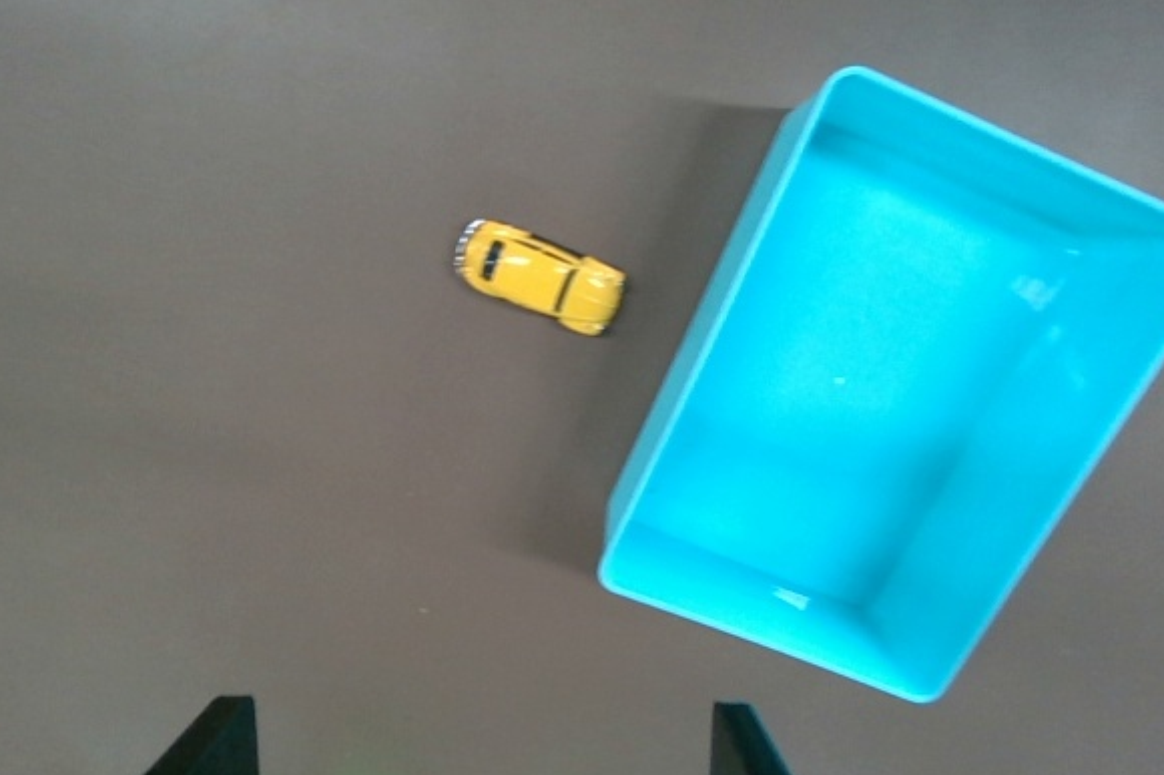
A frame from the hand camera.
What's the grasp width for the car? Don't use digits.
Four centimetres
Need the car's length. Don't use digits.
Eleven centimetres
